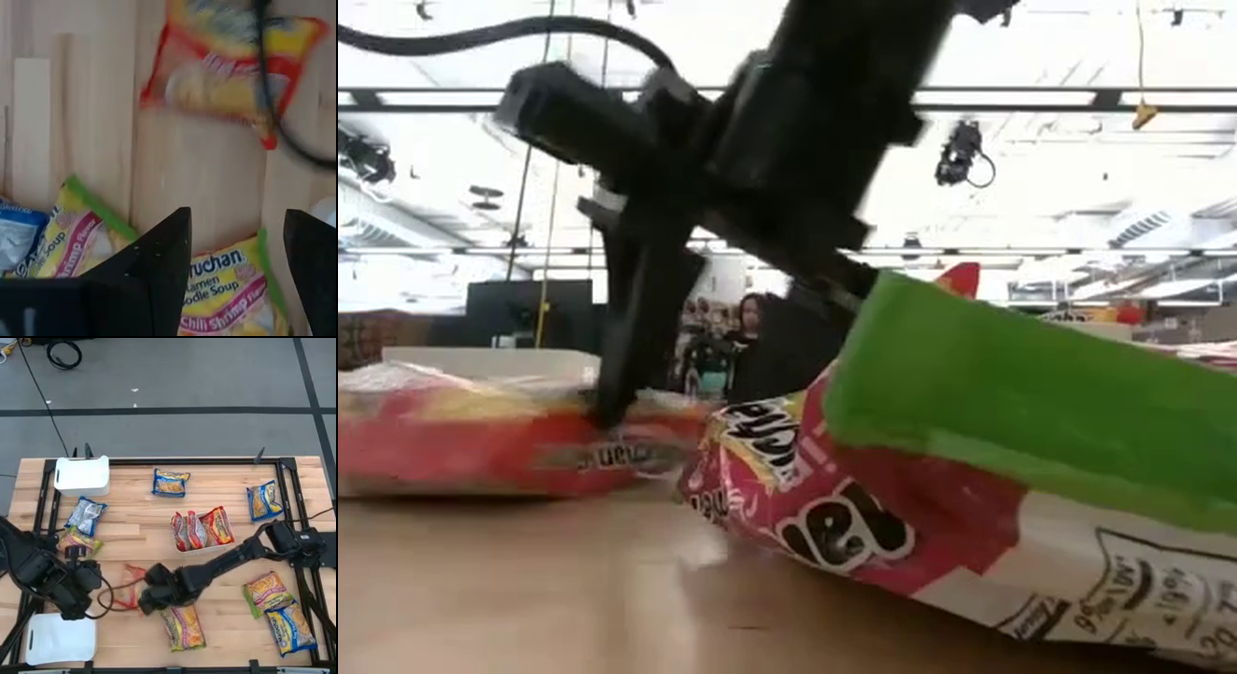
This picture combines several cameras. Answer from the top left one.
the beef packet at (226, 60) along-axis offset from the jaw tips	22.3 cm
